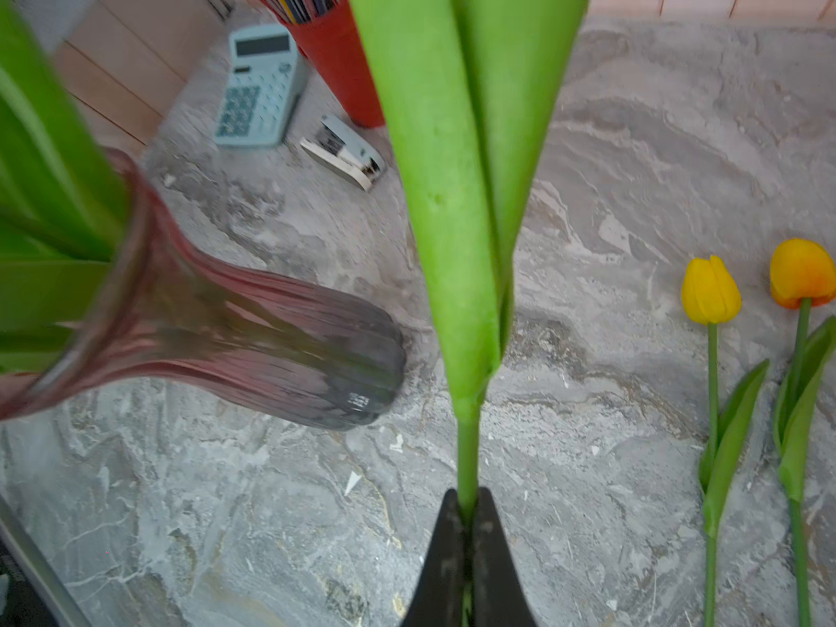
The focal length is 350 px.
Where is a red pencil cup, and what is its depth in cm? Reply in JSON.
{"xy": [328, 40], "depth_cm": 31.9}
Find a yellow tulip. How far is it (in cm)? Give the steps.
Location: (802, 268)
Edges: (805, 240), (805, 297)
Size in pixels = 297 - 240 = 57 px
Actual size ≈ 3.6 cm
Distance = focal length × actual size / size in pixels = 350 × 3.6 / 57 = 22.1 cm
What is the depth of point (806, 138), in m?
0.274
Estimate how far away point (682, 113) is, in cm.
30.9
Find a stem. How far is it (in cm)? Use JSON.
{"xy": [799, 541], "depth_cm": 20.5}
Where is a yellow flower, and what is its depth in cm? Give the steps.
Location: (711, 297)
Edges: (701, 259), (717, 323)
Size in pixels = √((717 - 701)² + (323 - 259)²) = 66 px
Actual size ≈ 4.3 cm
Distance = focal length × actual size / size in pixels = 350 × 4.3 / 66 = 22.8 cm
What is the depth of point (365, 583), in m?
0.271
